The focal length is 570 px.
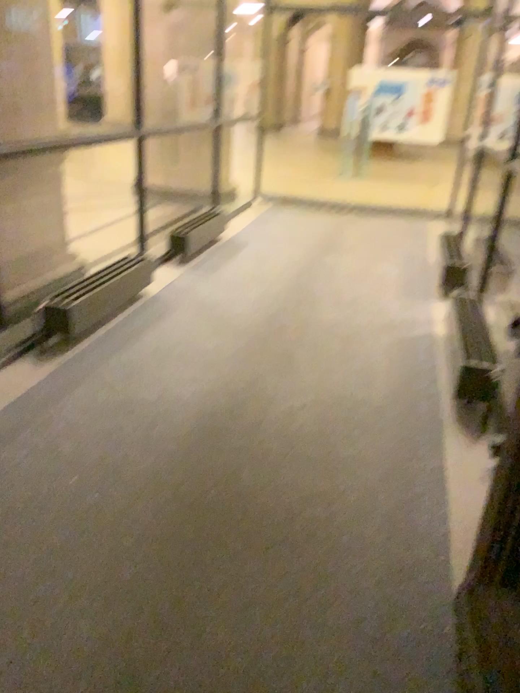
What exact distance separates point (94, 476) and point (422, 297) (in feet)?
10.8

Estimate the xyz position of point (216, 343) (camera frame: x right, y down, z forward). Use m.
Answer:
(-0.27, 0.03, 3.73)

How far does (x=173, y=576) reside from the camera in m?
1.95

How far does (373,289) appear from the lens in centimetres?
492

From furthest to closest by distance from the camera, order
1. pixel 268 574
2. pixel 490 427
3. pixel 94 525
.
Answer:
pixel 490 427
pixel 94 525
pixel 268 574

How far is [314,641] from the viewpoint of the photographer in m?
1.75

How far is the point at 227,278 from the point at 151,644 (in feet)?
11.6

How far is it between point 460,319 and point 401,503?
1.61 metres

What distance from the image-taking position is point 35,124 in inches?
148

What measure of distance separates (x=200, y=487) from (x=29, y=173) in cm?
266

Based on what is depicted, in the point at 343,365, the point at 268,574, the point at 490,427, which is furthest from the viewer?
the point at 343,365

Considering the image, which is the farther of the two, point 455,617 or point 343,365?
point 343,365

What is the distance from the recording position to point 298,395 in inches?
125

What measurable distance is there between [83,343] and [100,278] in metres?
0.58

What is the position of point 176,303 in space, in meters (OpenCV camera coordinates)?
(-0.63, -0.27, 4.37)

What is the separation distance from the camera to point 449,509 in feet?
7.74

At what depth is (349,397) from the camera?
125 inches

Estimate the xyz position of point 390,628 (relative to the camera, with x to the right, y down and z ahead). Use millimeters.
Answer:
(413, 911, 1810)

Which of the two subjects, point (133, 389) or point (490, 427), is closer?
point (490, 427)

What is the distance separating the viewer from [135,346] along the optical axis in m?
3.61

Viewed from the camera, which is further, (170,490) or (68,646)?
(170,490)

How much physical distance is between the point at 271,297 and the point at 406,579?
2.87 m

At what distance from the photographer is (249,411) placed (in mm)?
2982
